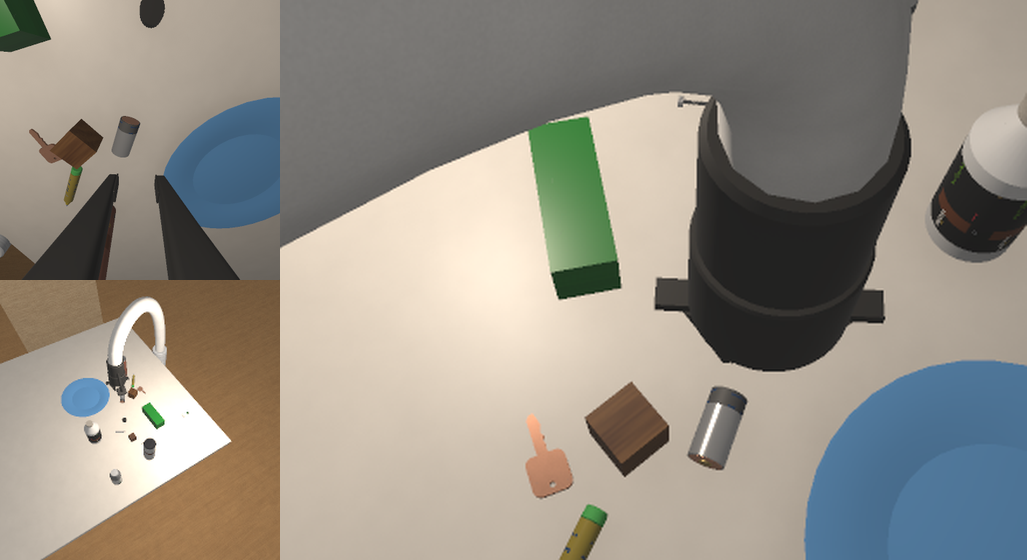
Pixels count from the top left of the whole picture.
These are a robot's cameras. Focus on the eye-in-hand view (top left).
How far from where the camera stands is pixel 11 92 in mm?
175

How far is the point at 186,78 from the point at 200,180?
0.17m

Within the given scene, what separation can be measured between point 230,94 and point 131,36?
13.8cm

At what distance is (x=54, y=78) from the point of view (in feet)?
0.55

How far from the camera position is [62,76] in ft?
0.55

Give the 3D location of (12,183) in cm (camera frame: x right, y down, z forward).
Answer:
(-21.7, 7.4, 24.5)

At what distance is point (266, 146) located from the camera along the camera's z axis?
0.692 feet

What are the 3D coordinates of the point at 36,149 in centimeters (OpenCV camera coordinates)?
(-15.4, 1.5, 21.3)

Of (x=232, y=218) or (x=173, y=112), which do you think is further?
(x=232, y=218)

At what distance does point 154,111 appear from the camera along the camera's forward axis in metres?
0.19

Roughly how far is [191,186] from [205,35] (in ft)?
0.71

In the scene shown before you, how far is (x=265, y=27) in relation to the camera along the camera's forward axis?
146 millimetres

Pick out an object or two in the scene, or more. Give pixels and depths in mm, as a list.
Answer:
- key (44, 148): 208 mm
- plate (251, 161): 224 mm
- cube (78, 144): 165 mm
- battery (125, 136): 176 mm
- cap (151, 12): 129 mm
- marker (72, 185): 227 mm

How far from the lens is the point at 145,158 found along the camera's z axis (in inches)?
8.79

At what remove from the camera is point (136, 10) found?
0.457 feet

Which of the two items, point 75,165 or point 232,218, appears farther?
point 232,218

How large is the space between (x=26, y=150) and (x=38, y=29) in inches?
6.38

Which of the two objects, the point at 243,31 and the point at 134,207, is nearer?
the point at 243,31
